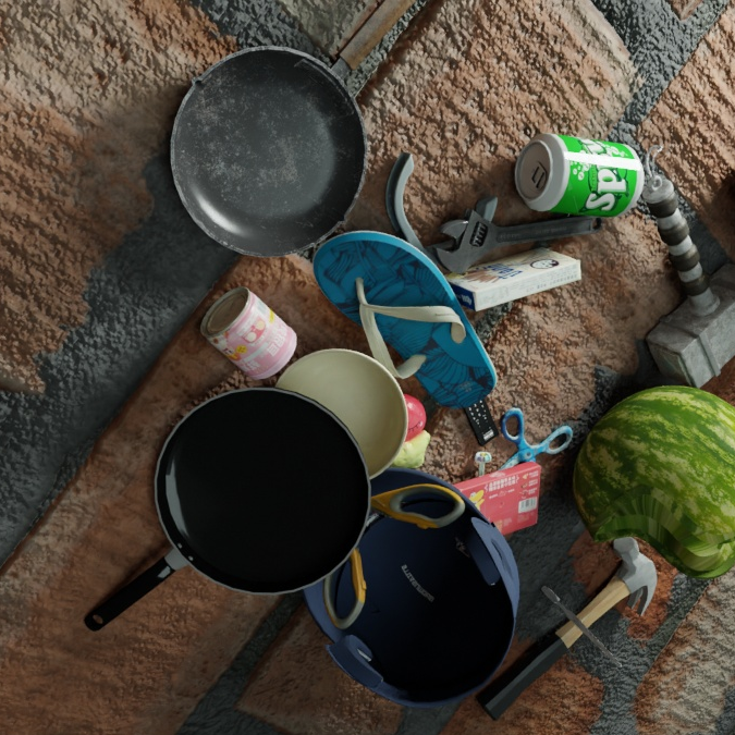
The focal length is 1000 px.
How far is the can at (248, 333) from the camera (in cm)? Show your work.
Edges: (214, 302), (285, 366)
Physical size ~ 9.8 cm
Size in pixels = sqrt((285 - 214)**2 + (366 - 302)**2) = 96 px
Distance from the camera = focal length * physical size / size in pixels = 1000 * 9.8 / 96 = 102.1 cm
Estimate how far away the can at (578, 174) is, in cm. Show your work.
Edges: (514, 168), (644, 183)
Physical size ~ 15.4 cm
Size in pixels = sqrt((644 - 514)**2 + (183 - 168)**2) = 131 px
Distance from the camera = focal length * physical size / size in pixels = 1000 * 15.4 / 131 = 117.6 cm
